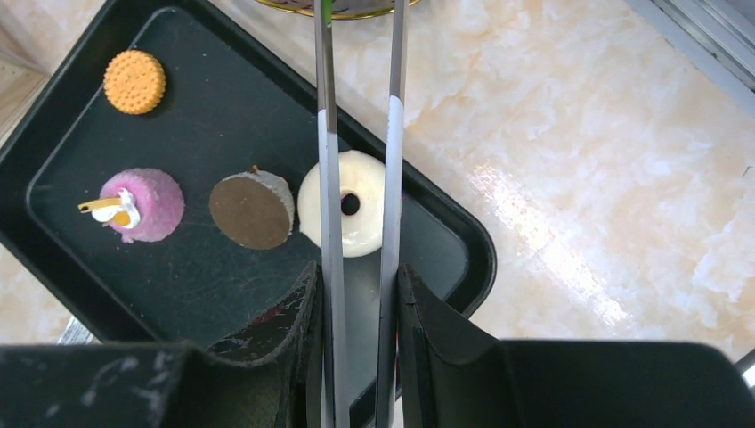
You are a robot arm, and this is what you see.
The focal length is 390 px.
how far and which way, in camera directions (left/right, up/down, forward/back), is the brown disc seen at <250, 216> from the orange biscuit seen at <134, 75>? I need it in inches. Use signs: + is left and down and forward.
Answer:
-4.0, 4.2, -1.5
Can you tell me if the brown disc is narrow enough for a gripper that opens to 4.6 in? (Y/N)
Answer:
Y
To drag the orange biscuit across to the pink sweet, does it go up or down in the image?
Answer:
down
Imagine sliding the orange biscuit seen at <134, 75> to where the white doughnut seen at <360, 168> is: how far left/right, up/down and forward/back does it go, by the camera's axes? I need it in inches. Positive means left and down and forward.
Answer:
-6.8, 3.0, -1.8
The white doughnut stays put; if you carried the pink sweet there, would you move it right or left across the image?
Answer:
right
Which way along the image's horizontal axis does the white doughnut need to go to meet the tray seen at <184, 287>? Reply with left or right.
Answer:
left
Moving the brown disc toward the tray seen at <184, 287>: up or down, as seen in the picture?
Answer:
down
